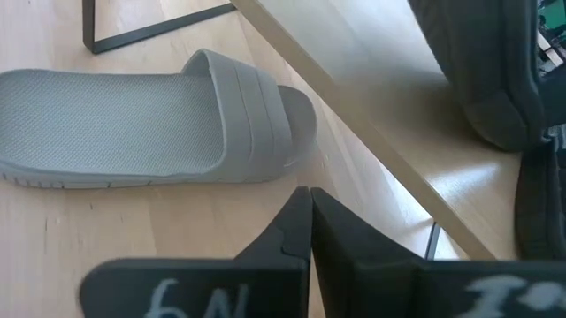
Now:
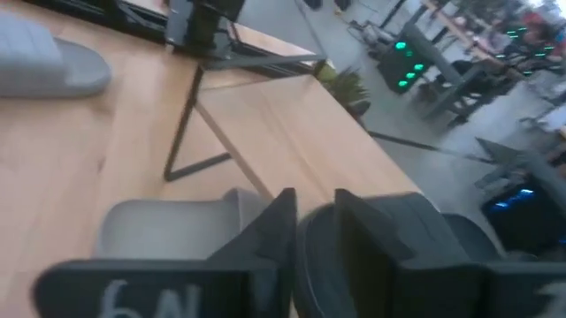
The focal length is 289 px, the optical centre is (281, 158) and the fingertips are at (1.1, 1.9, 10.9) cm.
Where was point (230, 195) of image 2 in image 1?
[194, 64]
